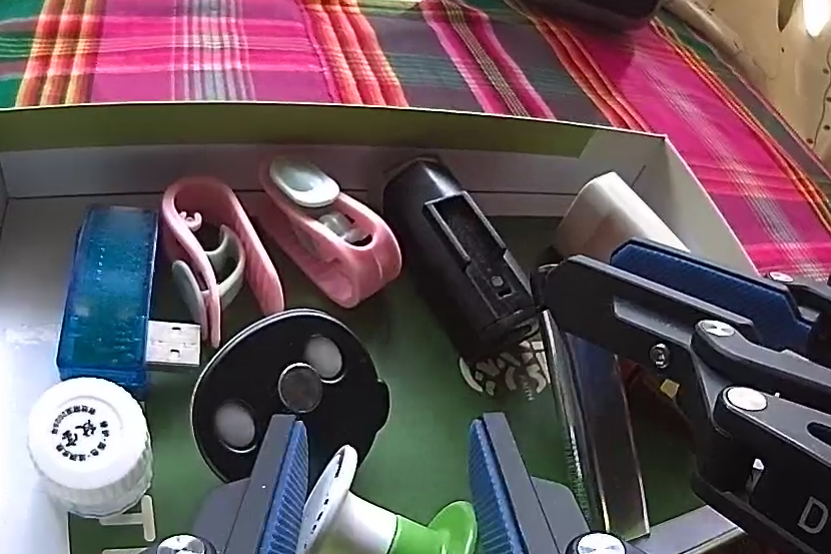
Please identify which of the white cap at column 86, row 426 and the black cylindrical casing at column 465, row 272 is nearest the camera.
That would be the white cap.

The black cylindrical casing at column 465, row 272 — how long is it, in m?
My estimate is 0.063 metres.

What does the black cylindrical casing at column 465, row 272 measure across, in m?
About 0.029 metres, judging by the image.

